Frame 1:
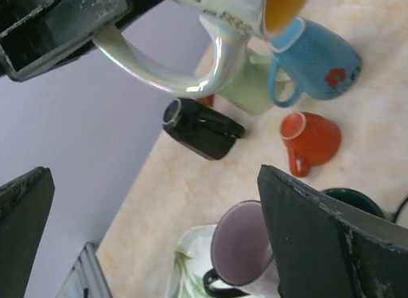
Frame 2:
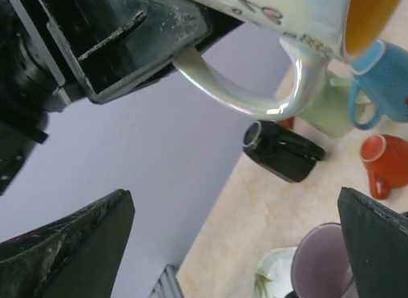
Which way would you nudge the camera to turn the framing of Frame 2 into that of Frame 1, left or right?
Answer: right
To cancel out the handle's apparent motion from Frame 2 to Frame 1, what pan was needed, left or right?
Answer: left
